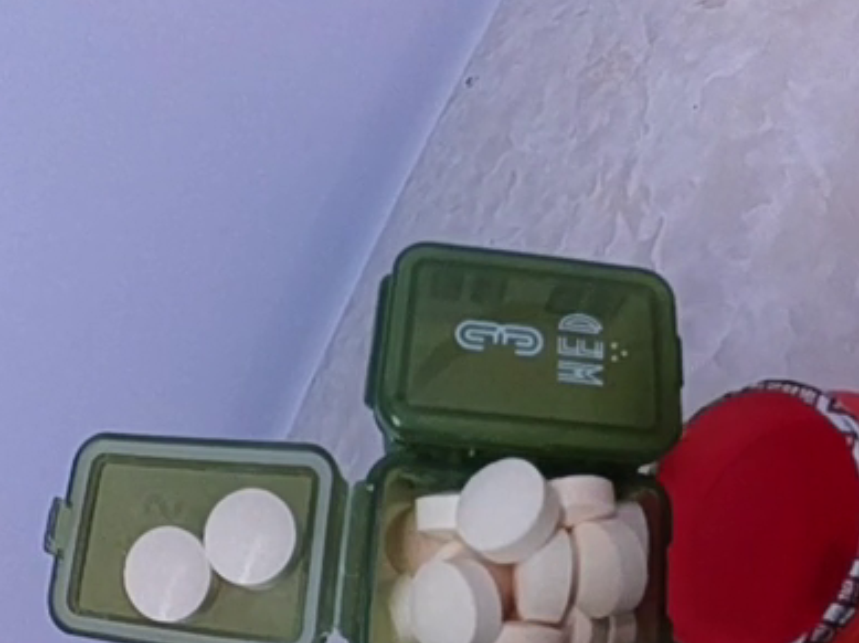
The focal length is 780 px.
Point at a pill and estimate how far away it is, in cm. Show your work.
Pixel: (511, 509)
Endpoints: (472, 547), (542, 477)
Span in pixels = sqrt((542 - 472)^2 + (547 - 477)^2) = 99 px
True span: about 1.2 cm
Depth = focal length * true span / span in pixels = 780 * 1.2 / 99 = 9.5 cm
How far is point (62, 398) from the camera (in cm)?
46.1
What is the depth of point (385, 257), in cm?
49.6
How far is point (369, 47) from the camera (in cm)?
51.8
